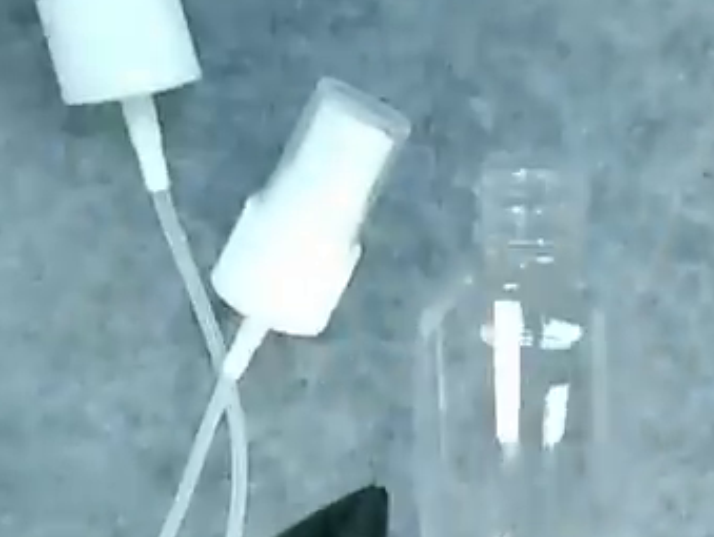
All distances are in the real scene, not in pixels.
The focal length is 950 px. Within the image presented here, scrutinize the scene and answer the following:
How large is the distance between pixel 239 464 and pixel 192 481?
0.012 meters

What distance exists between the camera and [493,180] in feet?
0.577

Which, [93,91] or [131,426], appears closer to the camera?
[93,91]

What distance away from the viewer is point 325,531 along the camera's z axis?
0.364ft

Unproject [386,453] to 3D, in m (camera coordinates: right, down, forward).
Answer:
(0.006, 0.039, 0.199)

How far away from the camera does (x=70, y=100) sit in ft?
0.534

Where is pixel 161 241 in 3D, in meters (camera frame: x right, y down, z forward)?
(-0.037, -0.005, 0.190)

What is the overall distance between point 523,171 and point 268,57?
50 mm

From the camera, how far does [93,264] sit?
0.636 ft

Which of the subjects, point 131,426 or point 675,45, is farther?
point 131,426

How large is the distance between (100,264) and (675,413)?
0.118 m

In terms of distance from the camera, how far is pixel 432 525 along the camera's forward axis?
203mm

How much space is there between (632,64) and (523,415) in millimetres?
72

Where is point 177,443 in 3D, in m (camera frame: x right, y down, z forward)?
(-0.038, 0.037, 0.205)

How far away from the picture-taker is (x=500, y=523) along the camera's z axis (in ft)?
0.658

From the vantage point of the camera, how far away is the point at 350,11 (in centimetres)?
17.0

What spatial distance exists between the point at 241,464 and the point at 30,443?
0.147ft

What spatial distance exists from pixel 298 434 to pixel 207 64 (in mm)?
76

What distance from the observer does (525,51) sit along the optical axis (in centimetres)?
16.7

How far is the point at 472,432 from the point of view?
19.4cm
